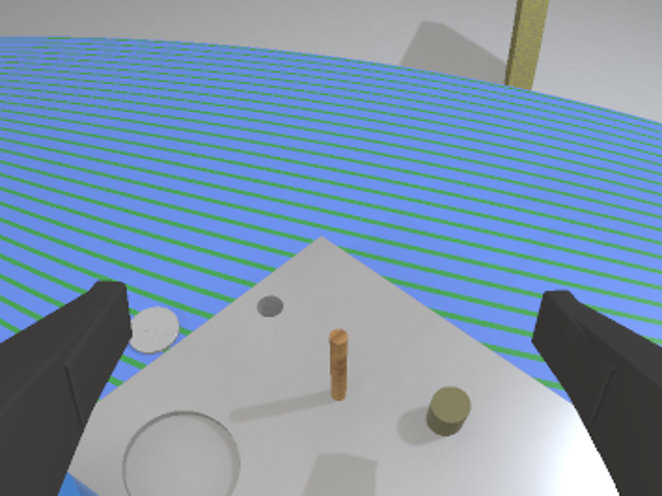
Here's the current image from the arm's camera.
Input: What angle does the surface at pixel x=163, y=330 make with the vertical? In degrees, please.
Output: 89
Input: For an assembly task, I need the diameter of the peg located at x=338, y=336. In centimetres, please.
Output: 0.5
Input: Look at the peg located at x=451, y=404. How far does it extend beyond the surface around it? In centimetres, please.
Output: 1.2
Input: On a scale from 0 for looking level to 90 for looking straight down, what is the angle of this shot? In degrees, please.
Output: 47
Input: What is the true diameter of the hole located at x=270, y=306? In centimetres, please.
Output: 1.1
